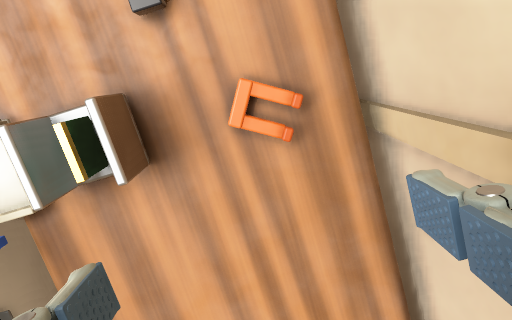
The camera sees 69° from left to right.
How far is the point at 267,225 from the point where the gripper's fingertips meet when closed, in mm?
259

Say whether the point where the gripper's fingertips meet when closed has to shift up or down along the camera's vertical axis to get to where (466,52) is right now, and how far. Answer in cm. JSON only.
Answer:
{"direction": "up", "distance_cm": 10.0}

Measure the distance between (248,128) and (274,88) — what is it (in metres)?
0.049

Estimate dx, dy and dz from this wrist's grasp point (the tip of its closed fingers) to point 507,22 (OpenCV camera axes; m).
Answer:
(0.119, -0.103, 0.012)

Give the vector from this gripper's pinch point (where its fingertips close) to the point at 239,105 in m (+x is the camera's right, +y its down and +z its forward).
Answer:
(-0.017, -0.092, 0.211)

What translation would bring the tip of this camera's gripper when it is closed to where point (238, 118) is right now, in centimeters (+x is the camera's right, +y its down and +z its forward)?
(-1.9, -7.9, 21.4)

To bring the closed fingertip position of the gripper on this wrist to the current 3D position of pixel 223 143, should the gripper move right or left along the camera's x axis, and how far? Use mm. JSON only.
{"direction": "left", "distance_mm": 36}

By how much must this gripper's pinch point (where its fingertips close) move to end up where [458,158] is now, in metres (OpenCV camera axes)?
(0.135, -0.038, 0.084)

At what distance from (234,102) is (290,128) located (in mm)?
62

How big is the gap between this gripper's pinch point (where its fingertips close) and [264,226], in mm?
260

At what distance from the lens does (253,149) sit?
403 millimetres

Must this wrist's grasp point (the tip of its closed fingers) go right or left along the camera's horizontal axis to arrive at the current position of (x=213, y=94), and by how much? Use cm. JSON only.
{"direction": "left", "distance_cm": 4.5}

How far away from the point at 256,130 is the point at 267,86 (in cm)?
4.6

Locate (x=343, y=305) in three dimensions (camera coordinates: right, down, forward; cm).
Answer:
(10.5, 17.4, 44.7)

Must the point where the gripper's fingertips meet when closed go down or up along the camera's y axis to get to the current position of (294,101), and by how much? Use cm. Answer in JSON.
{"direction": "up", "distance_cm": 9.5}

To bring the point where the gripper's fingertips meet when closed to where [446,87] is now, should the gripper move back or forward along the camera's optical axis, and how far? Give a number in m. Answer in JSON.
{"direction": "forward", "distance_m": 0.086}

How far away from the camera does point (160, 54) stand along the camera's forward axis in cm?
38.0

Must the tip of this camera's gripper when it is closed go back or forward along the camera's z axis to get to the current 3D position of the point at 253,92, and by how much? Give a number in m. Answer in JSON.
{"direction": "forward", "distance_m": 0.211}

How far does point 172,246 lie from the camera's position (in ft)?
1.402

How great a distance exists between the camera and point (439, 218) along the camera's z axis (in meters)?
0.136
